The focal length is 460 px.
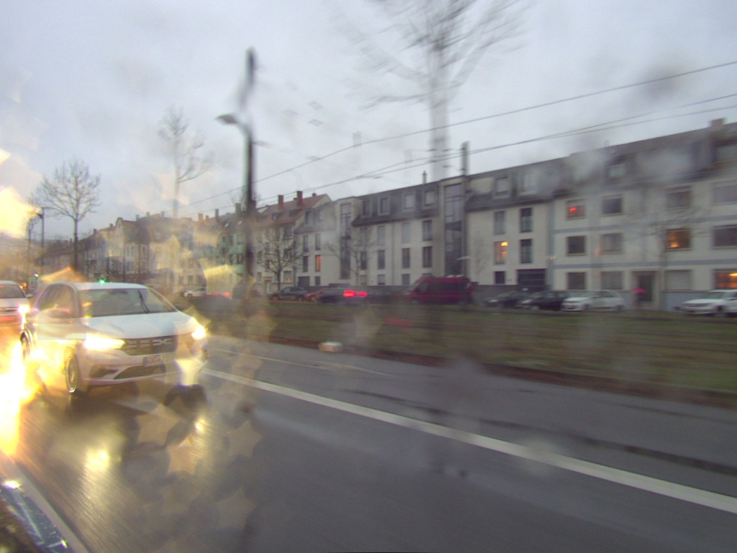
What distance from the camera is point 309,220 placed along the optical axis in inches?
2541

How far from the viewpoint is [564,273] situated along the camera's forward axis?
128 feet

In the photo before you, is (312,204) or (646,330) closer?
(646,330)

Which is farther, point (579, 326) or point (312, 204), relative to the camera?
point (312, 204)

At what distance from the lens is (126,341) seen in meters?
6.89

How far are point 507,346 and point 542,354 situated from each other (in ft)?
4.50

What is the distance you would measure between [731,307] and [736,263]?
1067 cm

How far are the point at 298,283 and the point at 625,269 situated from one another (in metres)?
42.2

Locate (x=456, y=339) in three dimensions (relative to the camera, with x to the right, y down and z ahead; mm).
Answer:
(2045, 1416, 10571)

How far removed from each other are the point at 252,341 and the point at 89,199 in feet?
69.2

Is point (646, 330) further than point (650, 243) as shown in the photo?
No

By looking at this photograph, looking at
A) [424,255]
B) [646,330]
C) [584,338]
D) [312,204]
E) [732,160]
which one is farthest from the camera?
[312,204]

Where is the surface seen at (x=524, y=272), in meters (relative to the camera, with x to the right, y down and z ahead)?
(14.39, -0.40, 41.76)

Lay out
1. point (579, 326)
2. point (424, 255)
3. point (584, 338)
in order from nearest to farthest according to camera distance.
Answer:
point (584, 338)
point (579, 326)
point (424, 255)

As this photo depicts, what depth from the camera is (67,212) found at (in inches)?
1100

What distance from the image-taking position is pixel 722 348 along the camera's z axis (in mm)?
9189

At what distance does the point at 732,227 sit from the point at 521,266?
1573 centimetres

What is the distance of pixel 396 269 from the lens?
172ft

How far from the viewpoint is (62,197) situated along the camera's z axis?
2723 cm

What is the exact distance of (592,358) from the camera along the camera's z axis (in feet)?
24.4

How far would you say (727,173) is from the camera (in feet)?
103

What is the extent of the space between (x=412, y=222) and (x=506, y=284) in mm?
13077

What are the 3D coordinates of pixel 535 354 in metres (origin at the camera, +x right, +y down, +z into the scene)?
(3.06, 1.37, 8.29)
